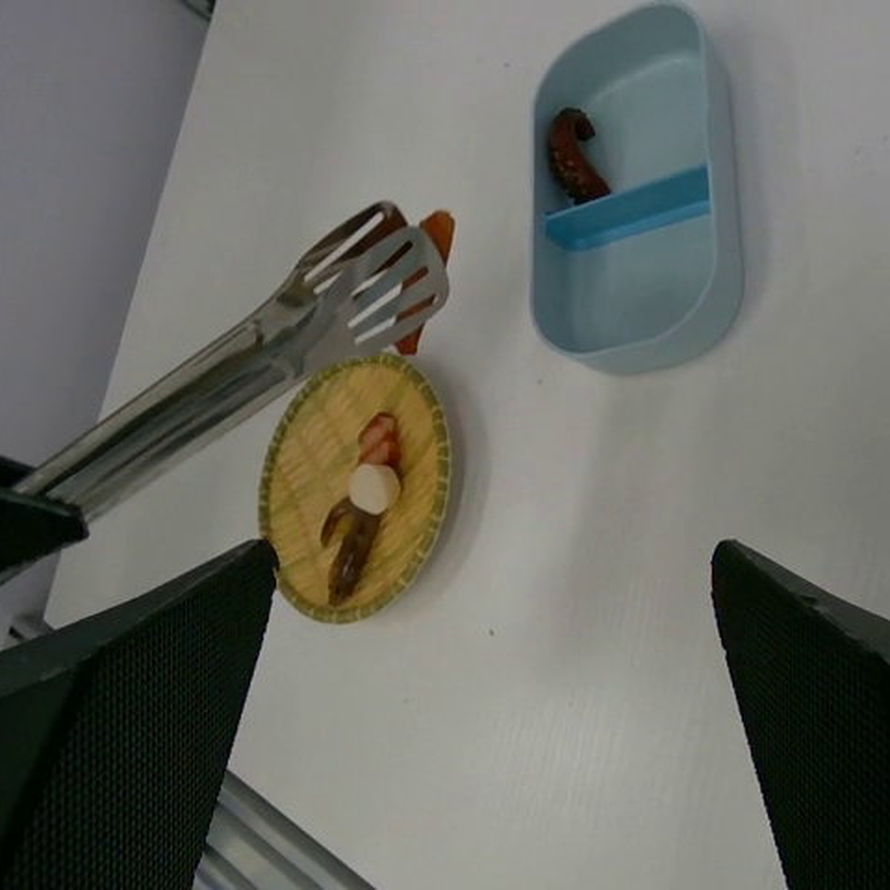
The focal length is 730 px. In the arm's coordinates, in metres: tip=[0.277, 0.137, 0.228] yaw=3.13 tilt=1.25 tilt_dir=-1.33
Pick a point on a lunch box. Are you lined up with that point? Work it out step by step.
Lunch box: at (646, 279)
Going straight down, the gripper lands at: (784, 612)
Offset right in the image ≈ -0.051 m
Offset up in the image ≈ 0.176 m
Image right, in the arm's axes = (cos(yaw), sin(yaw)) = (cos(3.13), sin(3.13)) = (-1.000, 0.012)
Image up, in the arm's axes = (-sin(yaw), cos(yaw)) = (-0.012, -1.000)
Move = offset right × image right + offset up × image up = -0.051 × (-1.000, 0.012) + 0.176 × (-0.012, -1.000) = (0.049, -0.177) m
New position = tip + move = (0.277, 0.137) + (0.049, -0.177) = (0.326, -0.040) m
Length of the move = √(0.049² + (-0.177)²) = 0.184 m
Lined up (within 0.02 m)? 0.184 ≥ 0.02, so no
